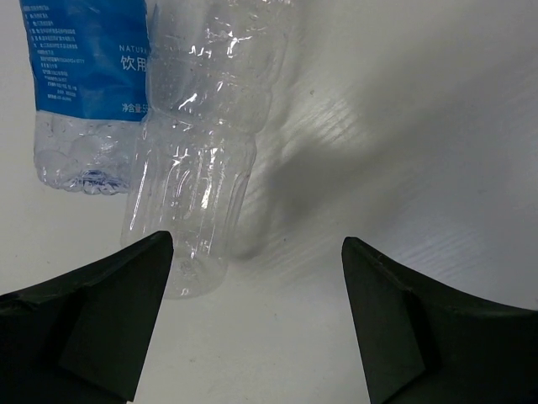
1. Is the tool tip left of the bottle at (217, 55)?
No.
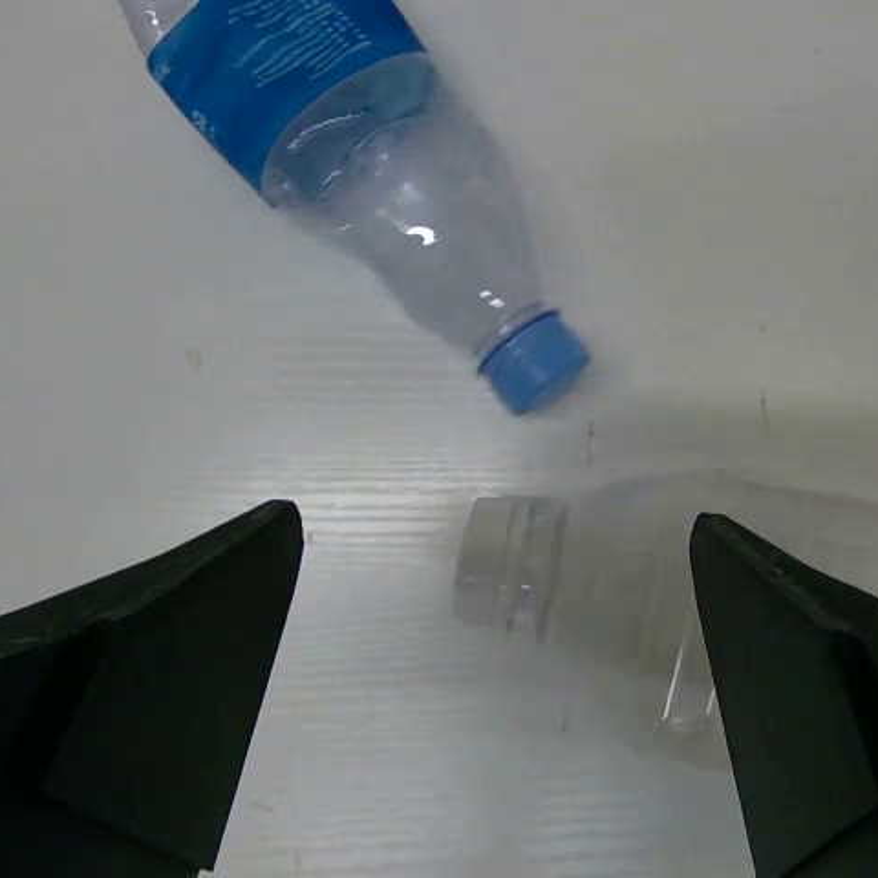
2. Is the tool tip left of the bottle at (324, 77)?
No.
